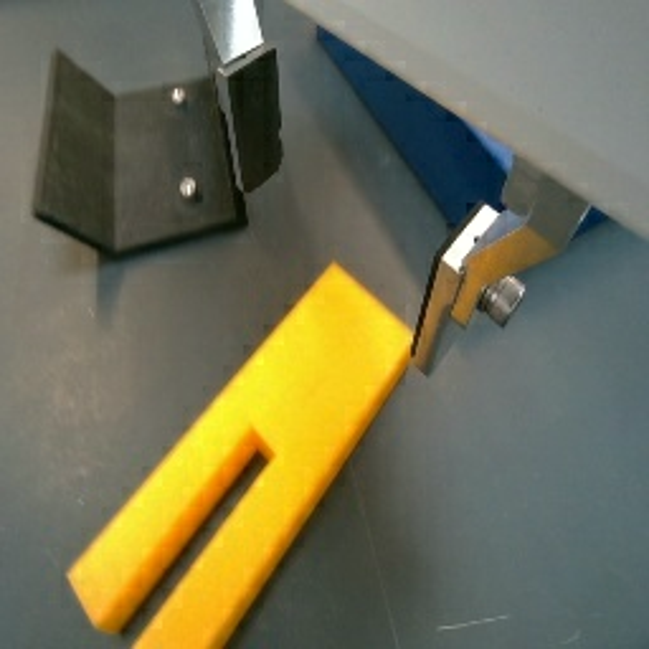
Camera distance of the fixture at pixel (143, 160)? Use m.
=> The camera is 0.257 meters from the fixture at pixel (143, 160).
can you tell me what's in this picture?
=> a robot gripper's metal fingers reach over a grey surface with a yellow forked piece, a black angled piece with two screws, and something blue partly hidden behind the gripper.
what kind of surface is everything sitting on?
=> a smooth grey surface with a few scratches
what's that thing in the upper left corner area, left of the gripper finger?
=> a black angled plate with two screws
